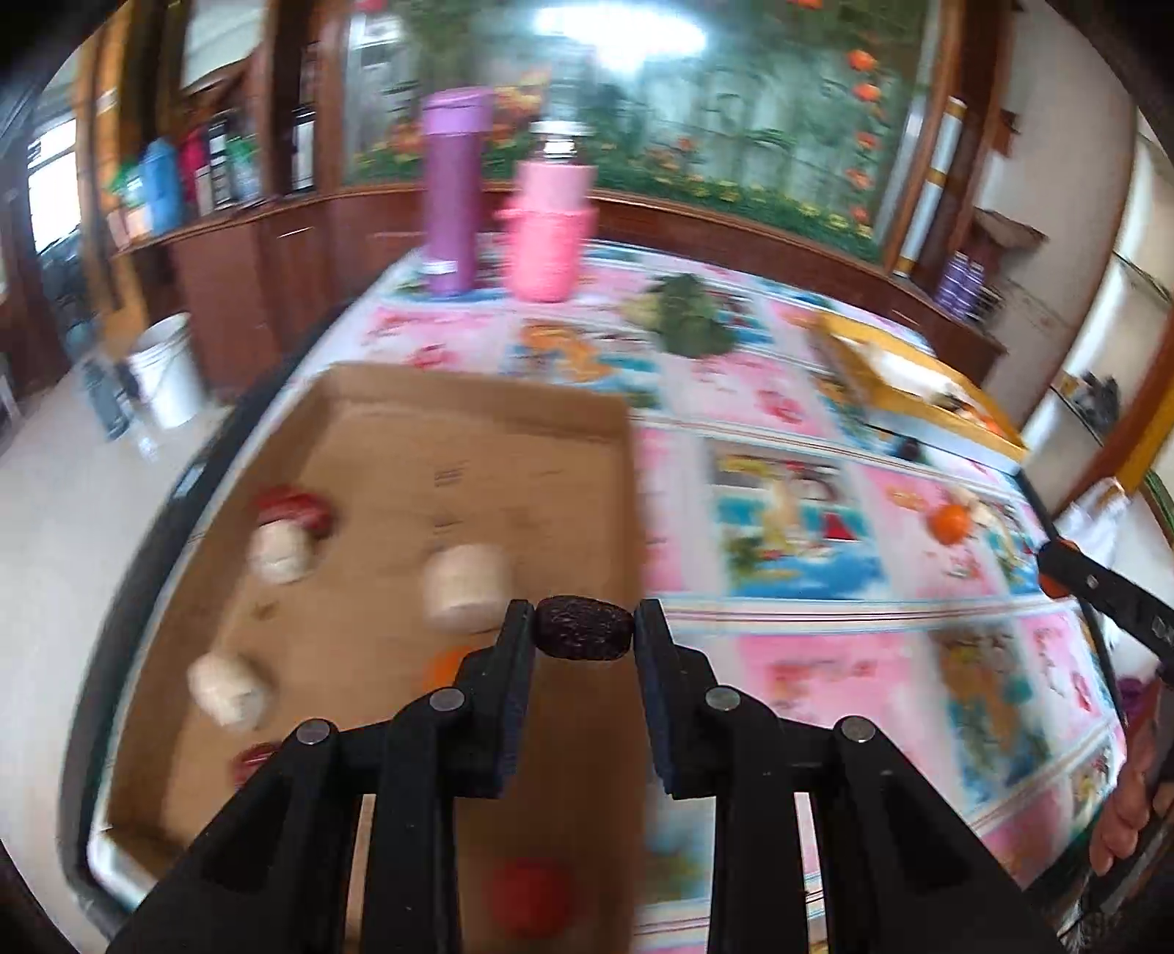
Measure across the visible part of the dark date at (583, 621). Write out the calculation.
Actual size ≈ 1.7 cm
Edges: (579, 660), (586, 597)
Size in the image = √((586 − 579)² + (660 − 597)²) = 63 px
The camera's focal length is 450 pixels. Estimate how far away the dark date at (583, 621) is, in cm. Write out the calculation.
Distance = focal length × actual size ÷ size in the image = 450 × 1.7 ÷ 63 = 12.1 cm
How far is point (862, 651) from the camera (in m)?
0.21
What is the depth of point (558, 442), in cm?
28.0
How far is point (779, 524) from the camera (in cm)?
26.5
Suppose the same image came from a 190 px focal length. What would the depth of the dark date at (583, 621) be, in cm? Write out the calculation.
Distance = focal length × actual size ÷ size in the image = 190 × 1.7 ÷ 63 = 5.1 cm
